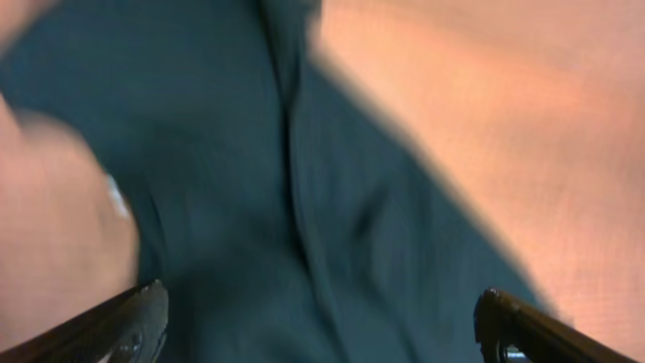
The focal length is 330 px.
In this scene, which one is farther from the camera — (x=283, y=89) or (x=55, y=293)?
(x=283, y=89)

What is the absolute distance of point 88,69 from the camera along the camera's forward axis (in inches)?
10.08

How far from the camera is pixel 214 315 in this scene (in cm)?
26.5

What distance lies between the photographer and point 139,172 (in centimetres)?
26.0

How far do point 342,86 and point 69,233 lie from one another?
261mm

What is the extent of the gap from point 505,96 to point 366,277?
0.924 ft

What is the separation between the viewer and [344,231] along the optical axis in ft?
1.019

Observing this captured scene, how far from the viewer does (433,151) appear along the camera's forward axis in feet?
1.163

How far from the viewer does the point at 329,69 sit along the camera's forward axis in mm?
325

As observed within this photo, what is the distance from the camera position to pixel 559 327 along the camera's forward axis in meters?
0.067

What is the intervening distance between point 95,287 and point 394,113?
11.99 inches

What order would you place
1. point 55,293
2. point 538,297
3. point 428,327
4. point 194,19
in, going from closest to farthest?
point 55,293 → point 194,19 → point 428,327 → point 538,297

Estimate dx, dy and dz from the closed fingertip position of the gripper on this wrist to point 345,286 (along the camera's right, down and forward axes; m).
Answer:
(0.021, 0.063, 0.208)

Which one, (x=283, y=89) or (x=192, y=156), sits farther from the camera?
(x=283, y=89)

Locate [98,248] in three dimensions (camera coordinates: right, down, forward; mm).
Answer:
(-170, 50, 244)

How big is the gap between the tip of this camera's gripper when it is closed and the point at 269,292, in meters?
0.200

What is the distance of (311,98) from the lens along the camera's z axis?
1.033 feet

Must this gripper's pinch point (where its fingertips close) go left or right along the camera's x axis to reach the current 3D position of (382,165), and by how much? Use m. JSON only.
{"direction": "right", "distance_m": 0.060}

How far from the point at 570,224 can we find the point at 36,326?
548 millimetres

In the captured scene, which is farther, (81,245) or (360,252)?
(360,252)

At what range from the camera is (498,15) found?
0.373 metres

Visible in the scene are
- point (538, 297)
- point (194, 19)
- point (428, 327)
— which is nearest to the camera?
point (194, 19)

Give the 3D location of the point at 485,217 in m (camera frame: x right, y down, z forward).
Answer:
(0.182, 0.039, 0.367)

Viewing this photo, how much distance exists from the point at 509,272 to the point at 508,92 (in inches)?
8.54

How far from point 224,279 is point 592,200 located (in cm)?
46.9

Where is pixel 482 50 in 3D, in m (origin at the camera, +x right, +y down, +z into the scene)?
(0.189, -0.156, 0.386)

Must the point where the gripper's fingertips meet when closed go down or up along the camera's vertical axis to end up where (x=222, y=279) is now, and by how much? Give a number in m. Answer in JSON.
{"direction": "down", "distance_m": 0.047}
